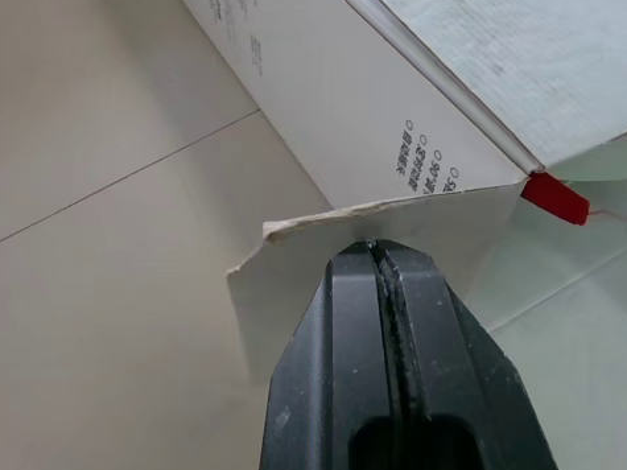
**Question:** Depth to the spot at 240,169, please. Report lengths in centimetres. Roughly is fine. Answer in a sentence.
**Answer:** Looking through the camera, the spot at 240,169 is about 20cm away.

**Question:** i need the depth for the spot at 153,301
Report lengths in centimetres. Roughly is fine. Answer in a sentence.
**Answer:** From the lens, the spot at 153,301 is about 16cm away.

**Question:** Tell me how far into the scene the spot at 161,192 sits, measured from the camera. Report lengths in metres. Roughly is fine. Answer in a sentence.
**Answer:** The z-distance from the camera to the spot at 161,192 is 0.19m.

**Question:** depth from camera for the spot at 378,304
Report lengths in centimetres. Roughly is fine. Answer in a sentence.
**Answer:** Looking through the camera, the spot at 378,304 is about 7cm away.

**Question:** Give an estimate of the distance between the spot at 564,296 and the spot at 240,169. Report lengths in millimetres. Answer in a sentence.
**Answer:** Measured point to point, the spot at 564,296 and the spot at 240,169 are 123mm apart.

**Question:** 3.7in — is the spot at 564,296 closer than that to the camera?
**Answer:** no

